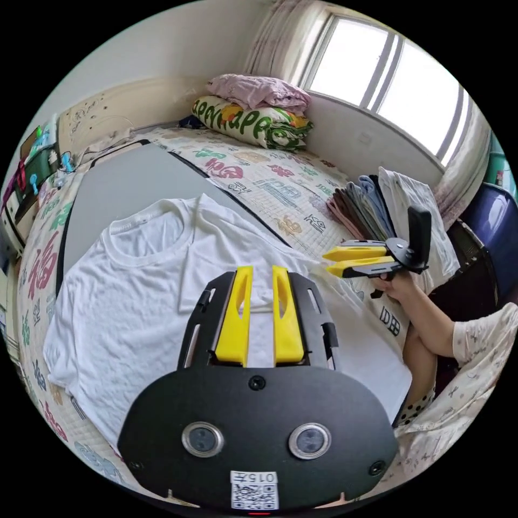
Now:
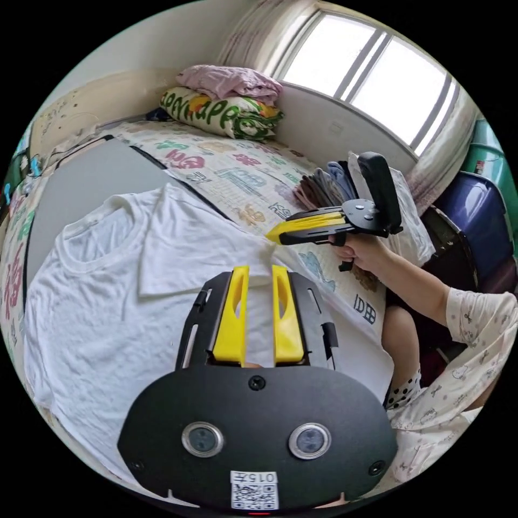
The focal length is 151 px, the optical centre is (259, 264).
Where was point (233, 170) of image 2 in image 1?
[270, 181]
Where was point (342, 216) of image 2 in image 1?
moved
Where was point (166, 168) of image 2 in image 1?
[208, 176]
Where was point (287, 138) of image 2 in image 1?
[317, 148]
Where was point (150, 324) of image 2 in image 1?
hidden
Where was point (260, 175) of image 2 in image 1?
[295, 187]
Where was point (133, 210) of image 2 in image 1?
[182, 215]
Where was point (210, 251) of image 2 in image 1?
[253, 257]
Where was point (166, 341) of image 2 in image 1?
hidden
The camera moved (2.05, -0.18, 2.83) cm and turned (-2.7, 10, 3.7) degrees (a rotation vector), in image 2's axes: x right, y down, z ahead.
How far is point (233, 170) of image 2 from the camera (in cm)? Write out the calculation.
Match in image 1: (270, 181)
Lens distortion: too large to triangulate
Depth by eye ≈ 45.1 cm
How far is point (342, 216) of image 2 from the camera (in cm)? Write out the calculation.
Match in image 1: it moved, so can't triangulate
Depth by eye ≈ 17.7 cm
